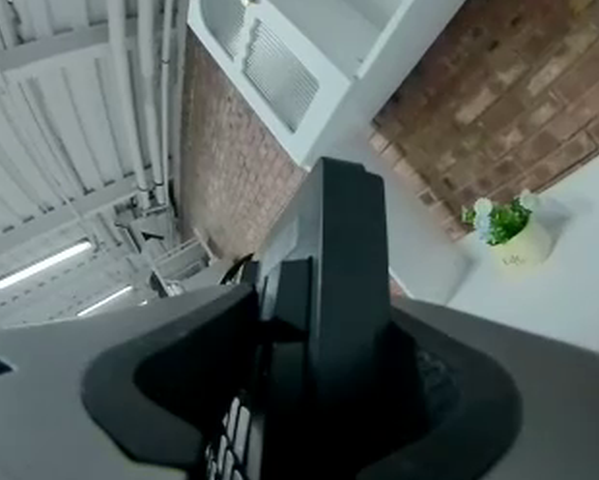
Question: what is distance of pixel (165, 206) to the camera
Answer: The camera is 3.41 metres from pixel (165, 206).

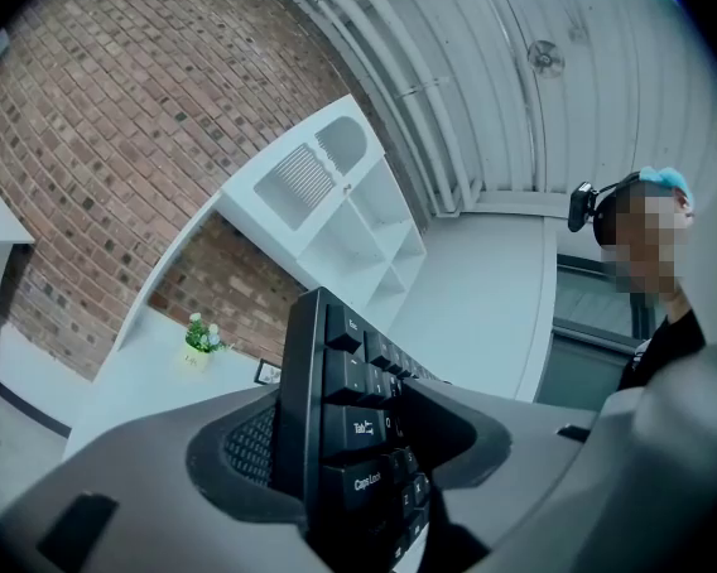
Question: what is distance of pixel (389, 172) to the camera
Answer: The camera is 0.84 metres from pixel (389, 172).

